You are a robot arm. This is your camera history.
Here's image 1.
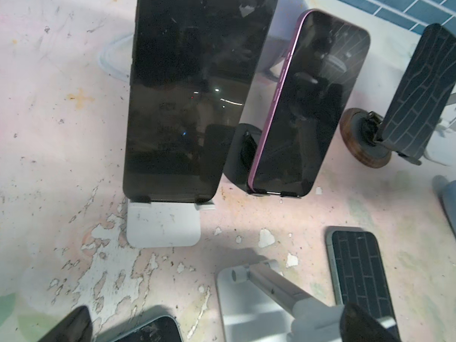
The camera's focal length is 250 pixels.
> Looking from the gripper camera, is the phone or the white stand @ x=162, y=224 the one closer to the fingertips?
the white stand
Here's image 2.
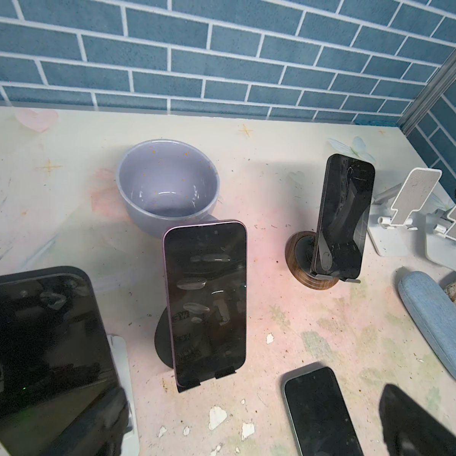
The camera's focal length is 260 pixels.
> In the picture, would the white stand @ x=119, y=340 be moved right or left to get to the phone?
right
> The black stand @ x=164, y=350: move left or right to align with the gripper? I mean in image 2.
right
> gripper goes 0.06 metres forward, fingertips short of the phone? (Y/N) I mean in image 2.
Y
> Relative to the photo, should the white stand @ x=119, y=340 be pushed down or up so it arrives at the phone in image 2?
up
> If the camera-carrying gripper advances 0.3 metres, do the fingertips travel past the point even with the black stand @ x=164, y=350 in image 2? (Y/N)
Y
